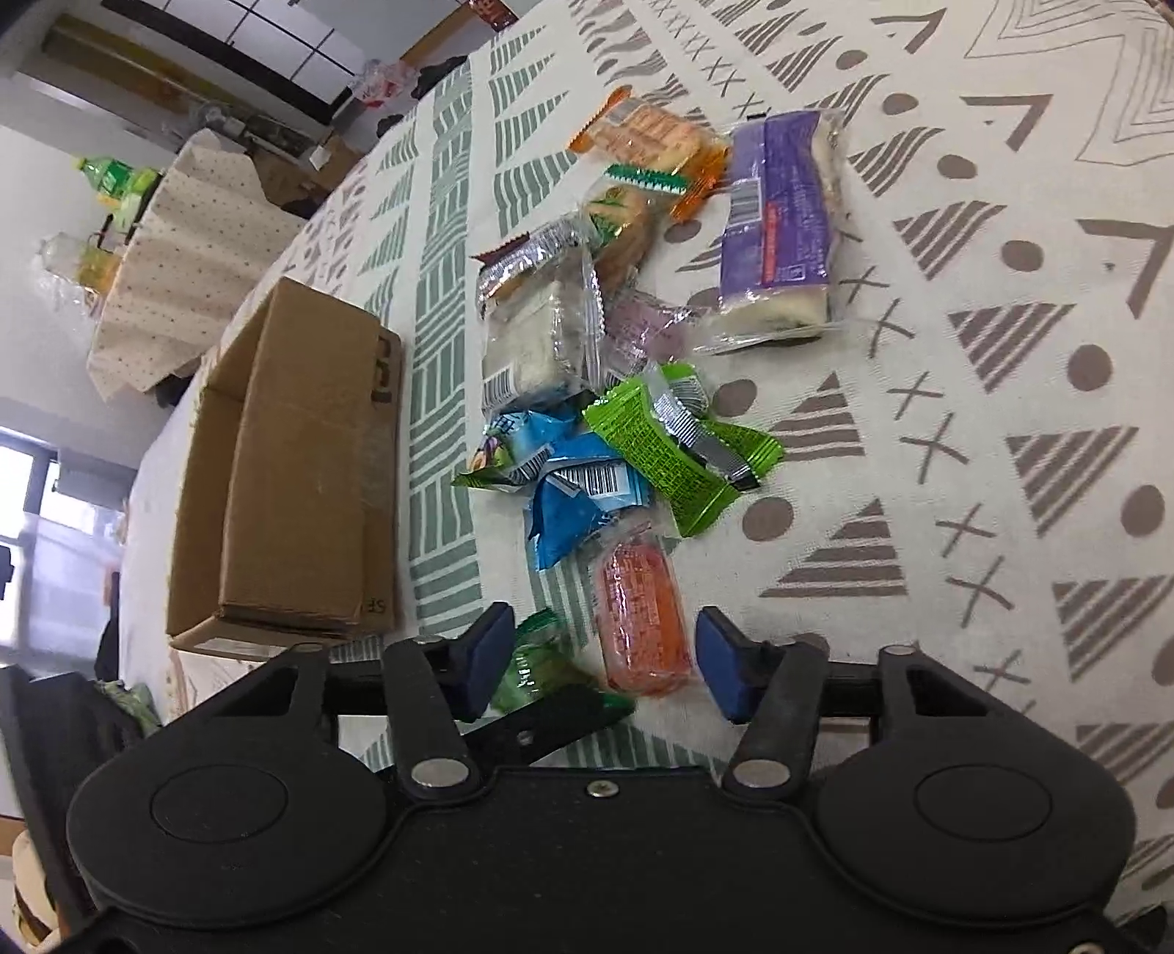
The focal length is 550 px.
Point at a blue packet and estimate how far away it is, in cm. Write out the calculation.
Pixel: (585, 481)
Edges: (547, 457), (595, 530)
Apparent size = √((595 − 547)² + (530 − 457)²) = 87 px
True size ≈ 3.3 cm
Depth = focal length × true size ÷ apparent size = 550 × 3.3 ÷ 87 = 20.9 cm
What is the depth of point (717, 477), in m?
0.173
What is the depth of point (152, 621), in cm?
69.4
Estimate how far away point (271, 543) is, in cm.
21.5
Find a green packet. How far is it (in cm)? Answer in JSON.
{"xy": [621, 419], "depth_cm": 18.6}
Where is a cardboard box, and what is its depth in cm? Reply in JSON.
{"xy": [283, 555], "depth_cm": 21.8}
